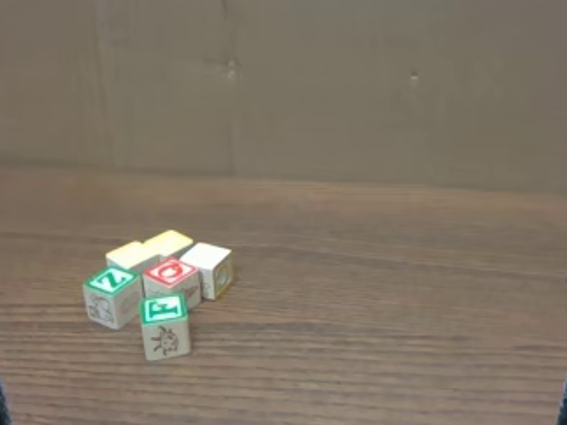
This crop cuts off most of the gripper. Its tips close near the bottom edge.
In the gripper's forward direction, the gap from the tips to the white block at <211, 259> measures 12 inches.
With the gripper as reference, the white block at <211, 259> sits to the left.
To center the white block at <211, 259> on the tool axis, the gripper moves 2 inches left and 6 inches down.
